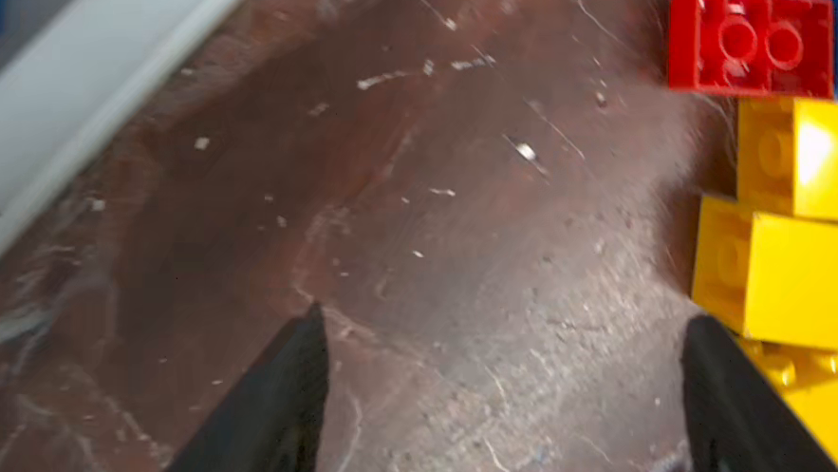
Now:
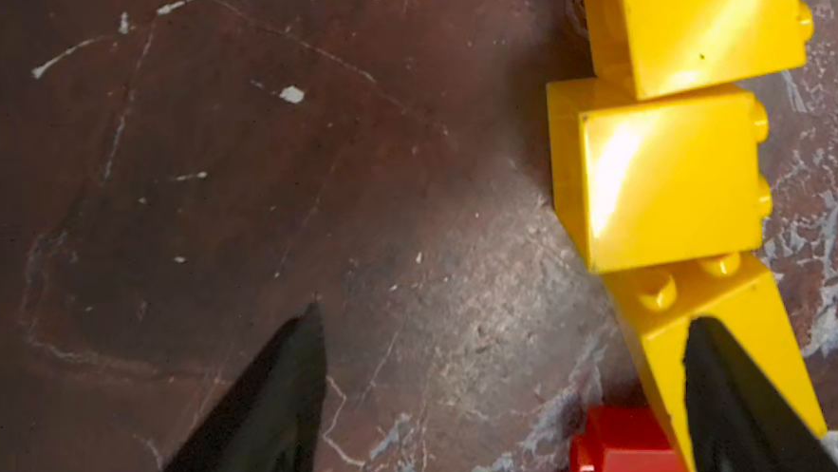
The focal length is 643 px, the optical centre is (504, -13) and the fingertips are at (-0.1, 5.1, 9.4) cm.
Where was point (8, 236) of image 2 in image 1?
[306, 199]
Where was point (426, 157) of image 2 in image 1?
[606, 227]
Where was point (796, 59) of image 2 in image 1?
out of view
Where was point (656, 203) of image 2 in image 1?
[797, 295]
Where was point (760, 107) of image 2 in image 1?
out of view
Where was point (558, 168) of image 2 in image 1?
[701, 264]
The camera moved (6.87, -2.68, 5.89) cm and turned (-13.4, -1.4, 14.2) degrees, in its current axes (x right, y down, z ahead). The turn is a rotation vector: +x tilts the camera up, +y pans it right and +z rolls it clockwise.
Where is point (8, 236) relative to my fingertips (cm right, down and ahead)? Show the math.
Match in image 1: (306, 199)
Lens distortion: small
Without the rotation = (306, 199) rotated by (13.4, 1.4, -14.2) degrees = (370, 79)
Shift in x = 370 - 8 = 362 px
Pixels from centre = 370 - 504 = -134 px
Depth = (focal length · move right - pixels from centre · move ahead) / shift = (643 · 6.87 - (-134) · 5.89) / 362 = (4417.41 - (-789.26)) / 362 = 5206.67 / 362 = 14.4 cm
Right of the camera ≈ -11.2 cm
Down from the camera ≈ 5.2 cm
From the fingertips = (right, down, depth) - fingertips = (-11.2, 5.2, 14.4) - (-0.1, 5.1, 9.4) = (-11.1, 0.1, 5.0) cm
If I closed now, would that point be between the fingertips? no
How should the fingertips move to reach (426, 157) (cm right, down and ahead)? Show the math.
Match in image 1: (606, 227)
Lens distortion: small
Without the rotation = (606, 227) rotated by (13.4, 1.4, -14.2) degrees = (652, 37)
Shift in x = 652 - 426 = 226 px
Pixels from centre = 652 - 504 = 148 px
Depth = (focal length · move right - pixels from centre · move ahead) / shift = (643 · 6.87 - 148 · 5.89) / 226 = (4417.41 - 871.72) / 226 = 3545.69 / 226 = 15.7 cm
Right of the camera ≈ -1.9 cm
Down from the camera ≈ 3.9 cm
From the fingertips = (right, down, depth) - fingertips = (-1.9, 3.9, 15.7) - (-0.1, 5.1, 9.4) = (-1.8, -1.2, 6.3) cm
If I closed now, would that point be between the fingertips? no
